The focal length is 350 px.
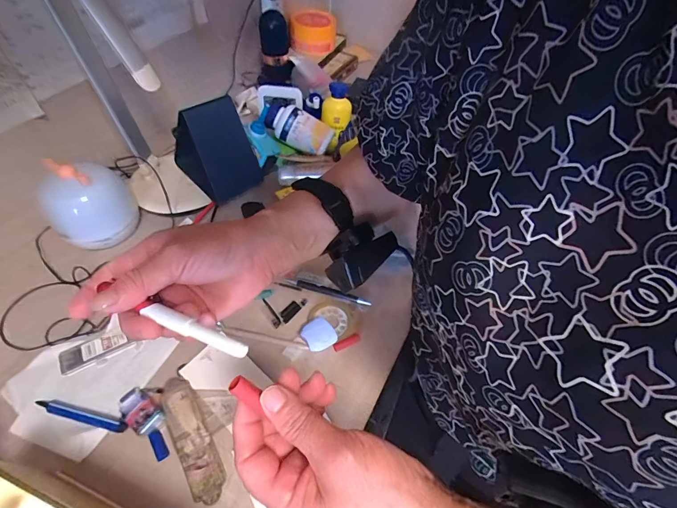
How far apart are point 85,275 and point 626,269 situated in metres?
0.60

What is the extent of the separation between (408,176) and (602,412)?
9.16 inches

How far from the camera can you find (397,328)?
0.49m

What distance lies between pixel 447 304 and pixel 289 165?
0.47m

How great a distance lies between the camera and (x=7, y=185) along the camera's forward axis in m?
0.50

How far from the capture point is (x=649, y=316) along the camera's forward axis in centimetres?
14.7

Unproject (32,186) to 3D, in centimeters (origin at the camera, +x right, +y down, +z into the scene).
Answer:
(-45.8, -10.1, 52.6)

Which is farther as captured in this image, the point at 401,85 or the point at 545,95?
the point at 401,85

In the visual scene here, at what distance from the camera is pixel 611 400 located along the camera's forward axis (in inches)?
5.95

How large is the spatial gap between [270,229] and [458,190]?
14.0cm

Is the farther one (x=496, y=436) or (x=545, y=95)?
(x=496, y=436)

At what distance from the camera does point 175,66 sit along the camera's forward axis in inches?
25.73

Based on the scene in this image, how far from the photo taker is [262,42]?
2.547ft

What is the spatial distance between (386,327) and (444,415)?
0.17 meters

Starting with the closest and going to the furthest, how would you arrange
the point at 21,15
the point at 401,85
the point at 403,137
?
the point at 401,85, the point at 403,137, the point at 21,15

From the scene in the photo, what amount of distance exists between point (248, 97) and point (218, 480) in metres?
0.72

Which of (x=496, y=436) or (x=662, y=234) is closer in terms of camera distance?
(x=662, y=234)

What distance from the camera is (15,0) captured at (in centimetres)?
41.9

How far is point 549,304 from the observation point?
180 mm

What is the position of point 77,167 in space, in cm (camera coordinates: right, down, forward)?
(-36.4, -12.1, 49.1)

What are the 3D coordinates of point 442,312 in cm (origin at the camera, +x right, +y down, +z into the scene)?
(6.9, 3.8, 23.3)

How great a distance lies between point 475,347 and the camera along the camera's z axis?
0.21 metres

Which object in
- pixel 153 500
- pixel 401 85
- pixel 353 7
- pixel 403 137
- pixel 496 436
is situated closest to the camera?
pixel 496 436
